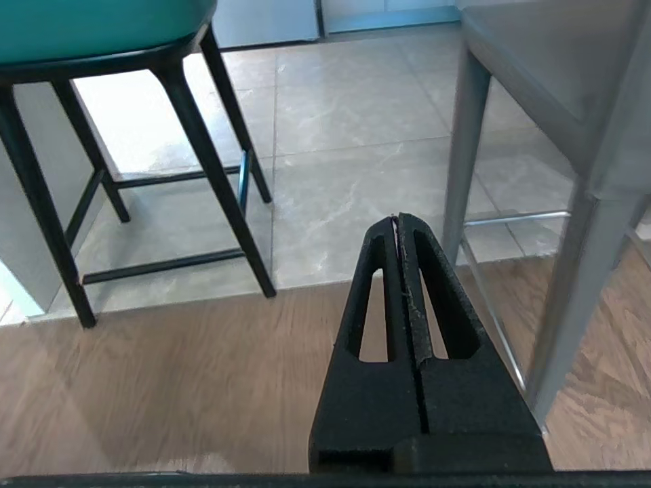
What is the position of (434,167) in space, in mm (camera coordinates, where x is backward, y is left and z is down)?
(-1311, -332, -234)

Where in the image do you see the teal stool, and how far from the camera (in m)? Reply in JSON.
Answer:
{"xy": [63, 27], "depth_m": 0.591}

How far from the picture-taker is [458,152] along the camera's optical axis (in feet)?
2.383

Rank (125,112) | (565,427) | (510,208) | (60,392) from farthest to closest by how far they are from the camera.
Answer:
(125,112), (510,208), (60,392), (565,427)

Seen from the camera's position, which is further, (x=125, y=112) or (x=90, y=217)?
(x=125, y=112)

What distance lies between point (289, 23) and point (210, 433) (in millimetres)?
2012

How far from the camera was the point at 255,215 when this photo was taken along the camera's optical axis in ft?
4.014

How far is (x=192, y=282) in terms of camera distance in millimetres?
1050

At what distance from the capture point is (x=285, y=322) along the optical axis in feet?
3.067

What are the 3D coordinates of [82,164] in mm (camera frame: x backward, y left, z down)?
(-1264, 668, -220)

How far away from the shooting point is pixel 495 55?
19.36 inches

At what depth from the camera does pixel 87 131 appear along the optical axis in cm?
104.2

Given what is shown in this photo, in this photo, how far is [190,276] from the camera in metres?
1.067

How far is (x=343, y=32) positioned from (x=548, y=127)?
2176 mm

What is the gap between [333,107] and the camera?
1672 mm

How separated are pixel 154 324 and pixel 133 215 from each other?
0.431 metres

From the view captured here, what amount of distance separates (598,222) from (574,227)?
0.025 m

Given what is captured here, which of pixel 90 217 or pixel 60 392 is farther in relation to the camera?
pixel 90 217
